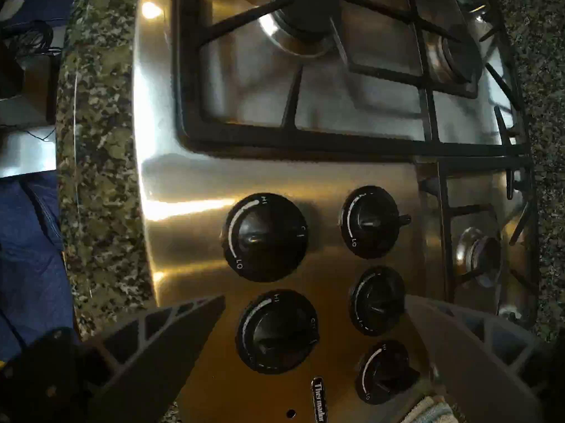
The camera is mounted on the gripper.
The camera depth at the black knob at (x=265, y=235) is 19.6 cm.
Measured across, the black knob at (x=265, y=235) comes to 6.5 cm.
